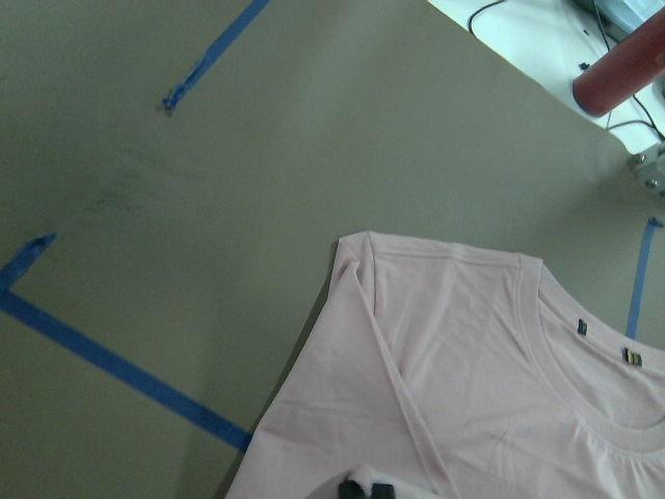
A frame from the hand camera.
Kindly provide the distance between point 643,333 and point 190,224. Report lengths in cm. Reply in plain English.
The distance of point 643,333 from point 190,224 is about 37.6 cm.

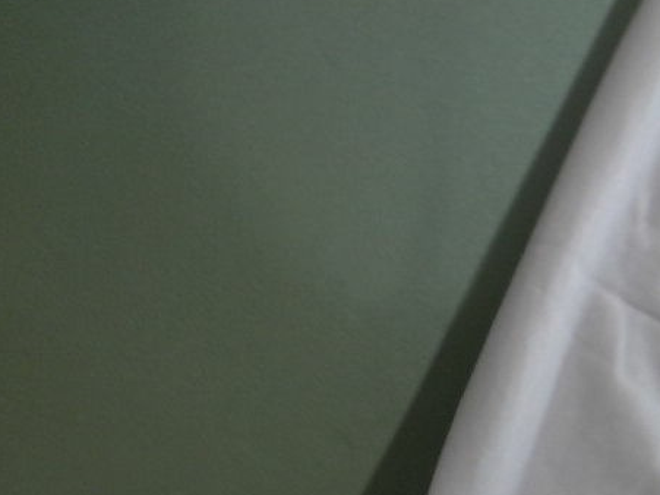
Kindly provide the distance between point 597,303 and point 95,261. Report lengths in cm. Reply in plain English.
The distance of point 597,303 from point 95,261 is about 13.0 cm.

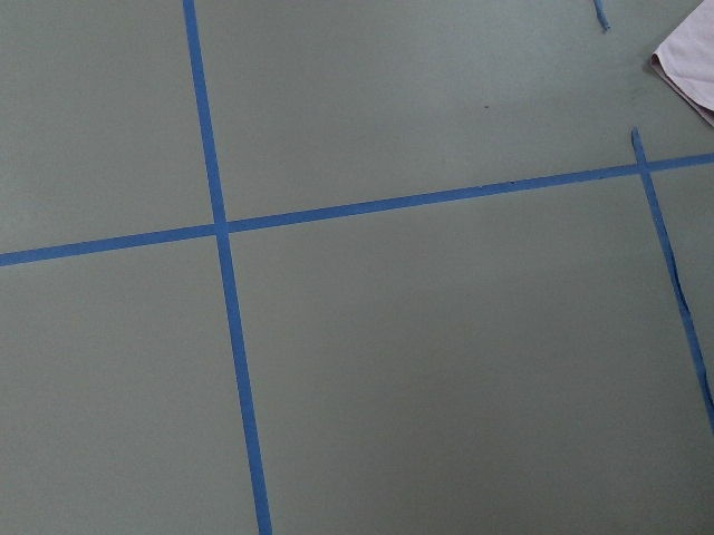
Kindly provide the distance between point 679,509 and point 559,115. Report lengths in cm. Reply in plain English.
The distance of point 679,509 from point 559,115 is about 37.2 cm.

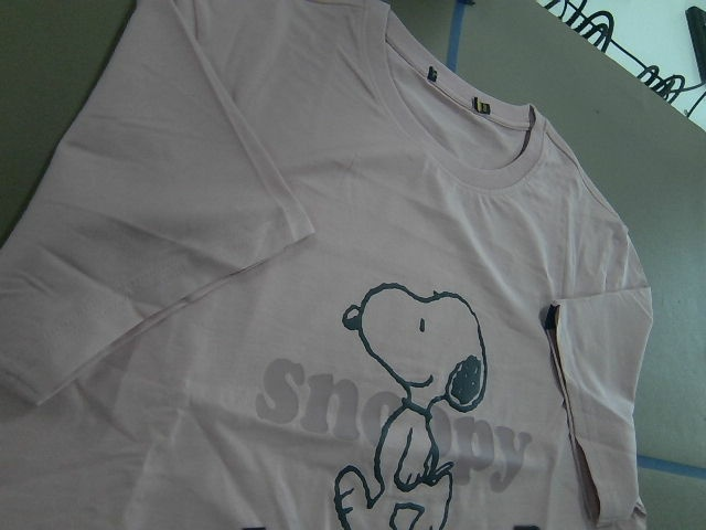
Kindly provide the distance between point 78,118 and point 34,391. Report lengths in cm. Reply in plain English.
The distance of point 78,118 from point 34,391 is about 13.4 cm.

